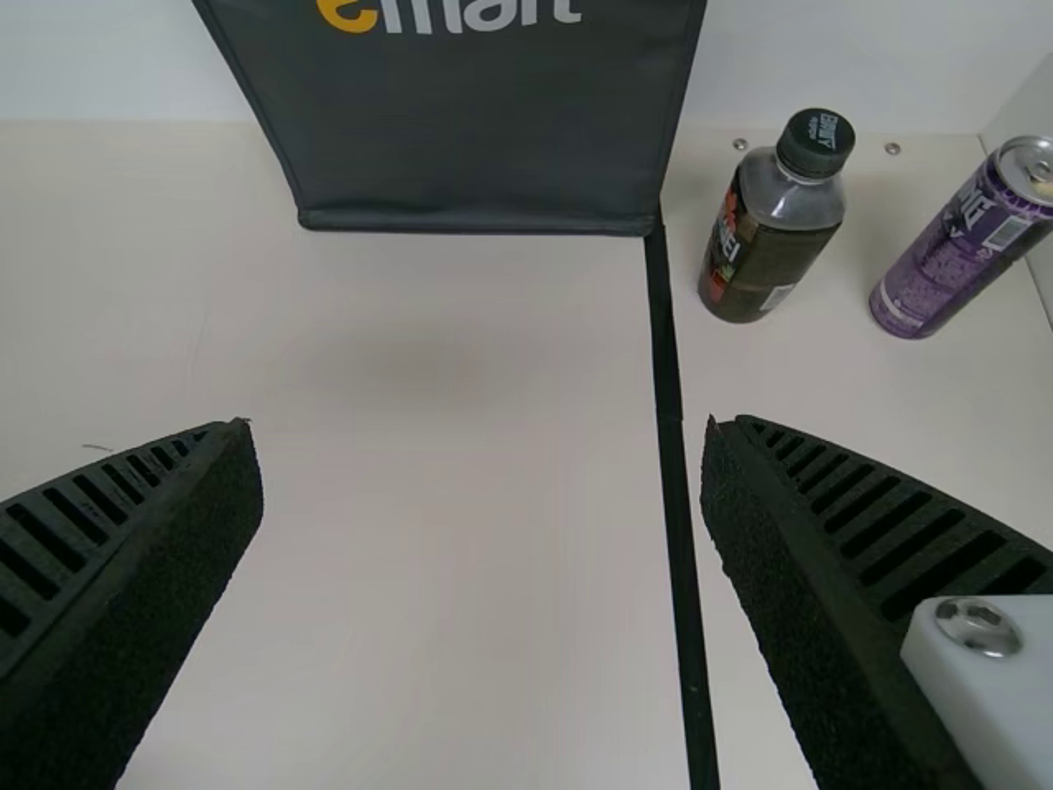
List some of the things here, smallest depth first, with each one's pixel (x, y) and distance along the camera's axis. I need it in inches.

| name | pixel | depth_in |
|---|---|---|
| purple can | [1004, 209] | 15.1 |
| plastic bottle | [783, 203] | 15.7 |
| black bag | [426, 116] | 17.6 |

